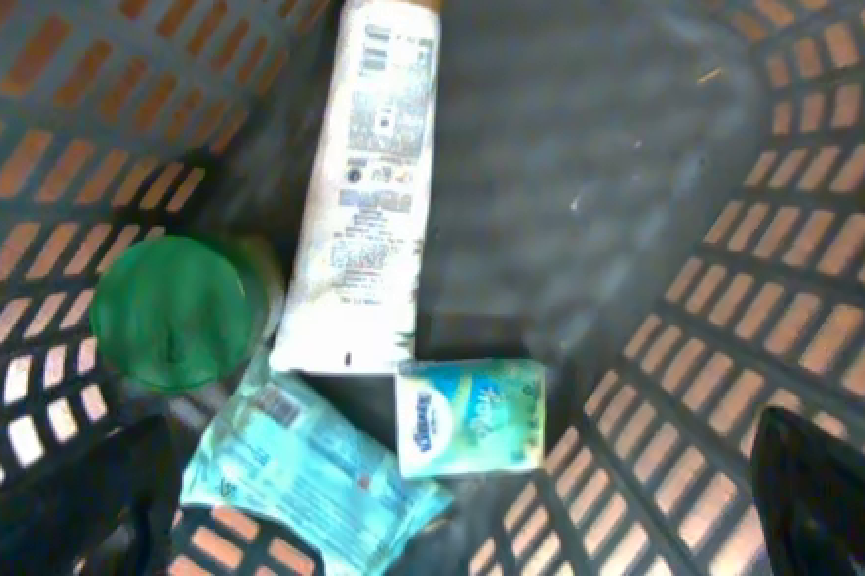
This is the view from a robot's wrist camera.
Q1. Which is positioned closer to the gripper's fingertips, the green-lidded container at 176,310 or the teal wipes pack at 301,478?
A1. The green-lidded container

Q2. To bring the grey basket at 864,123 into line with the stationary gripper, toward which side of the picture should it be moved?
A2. Left

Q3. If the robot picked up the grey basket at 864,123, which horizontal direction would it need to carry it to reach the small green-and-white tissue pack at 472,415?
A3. Left

